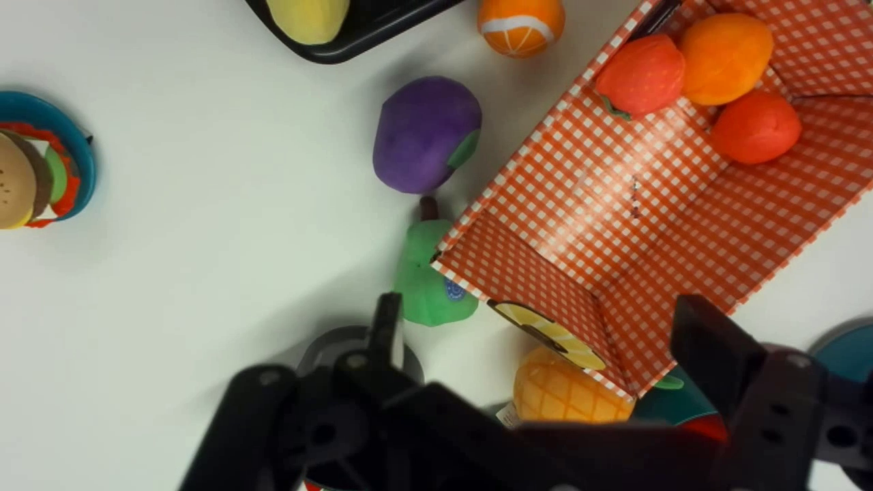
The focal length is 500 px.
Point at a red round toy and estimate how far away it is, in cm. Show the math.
Pixel: (756, 130)
Endpoints: (738, 99), (771, 159)
Size in the image = √((771 − 738)² + (159 − 99)²) = 68 px
Actual size ≈ 4.6 cm
Distance = focal length × actual size / size in the image = 500 × 4.6 / 68 = 33.8 cm
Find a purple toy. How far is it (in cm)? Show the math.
Pixel: (432, 113)
Endpoints: (414, 193), (441, 76)
Size in the image = √((441 − 414)² + (193 − 76)²) = 120 px
Actual size ≈ 7.9 cm
Distance = focal length × actual size / size in the image = 500 × 7.9 / 120 = 32.9 cm
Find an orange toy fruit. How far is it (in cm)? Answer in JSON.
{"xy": [726, 46], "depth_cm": 31.1}
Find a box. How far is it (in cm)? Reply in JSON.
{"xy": [619, 220], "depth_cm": 39.7}
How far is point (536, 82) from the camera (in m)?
0.369
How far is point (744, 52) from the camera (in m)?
0.310
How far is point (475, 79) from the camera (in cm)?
36.9
